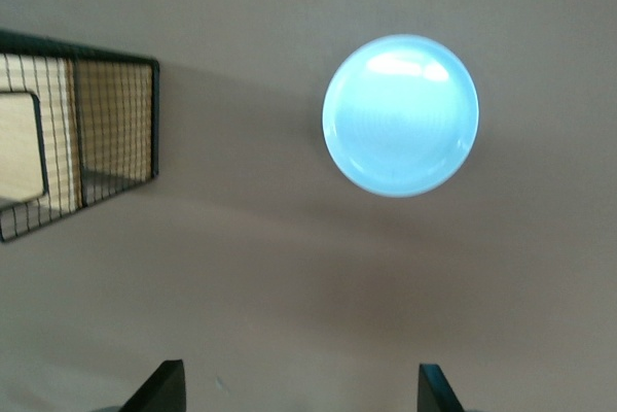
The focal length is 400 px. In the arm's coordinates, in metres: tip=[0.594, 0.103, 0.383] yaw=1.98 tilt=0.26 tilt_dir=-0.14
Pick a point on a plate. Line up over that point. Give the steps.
Plate: pixel (401, 110)
Where the gripper would land: (359, 179)
Offset right in the picture ≈ 0.049 m
Offset up in the picture ≈ 0.086 m
Picture right, in the arm's axes = (cos(yaw), sin(yaw)) = (cos(1.98), sin(1.98)) = (-0.398, 0.917)
Picture up, in the arm's axes = (-sin(yaw), cos(yaw)) = (-0.917, -0.398)
Move = offset right × picture right + offset up × picture up = 0.049 × (-0.398, 0.917) + 0.086 × (-0.917, -0.398) = (-0.098, 0.011) m
New position = tip + move = (0.594, 0.103) + (-0.098, 0.011) = (0.496, 0.114) m
Distance to move = √((-0.098)² + 0.011²) = 0.099 m
Lined up already (within 0.02 m)? 0.099 ≥ 0.02, so no
